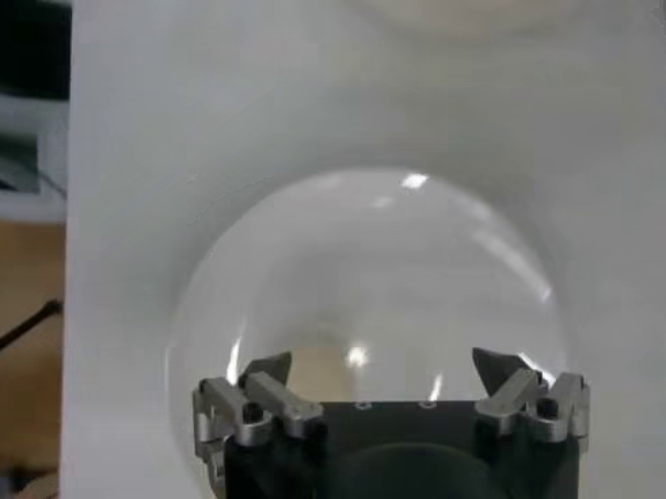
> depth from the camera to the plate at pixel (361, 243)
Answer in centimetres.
35.4 centimeters.
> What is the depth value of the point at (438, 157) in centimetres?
36.4 centimeters.
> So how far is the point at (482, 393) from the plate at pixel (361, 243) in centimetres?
16.2 centimeters.
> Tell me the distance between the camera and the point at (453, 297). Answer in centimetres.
35.9 centimeters.
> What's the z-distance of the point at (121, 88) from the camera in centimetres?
35.4 centimeters.
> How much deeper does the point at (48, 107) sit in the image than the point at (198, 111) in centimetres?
46.5 centimeters.
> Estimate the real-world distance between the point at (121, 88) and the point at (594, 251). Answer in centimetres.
40.8 centimeters.
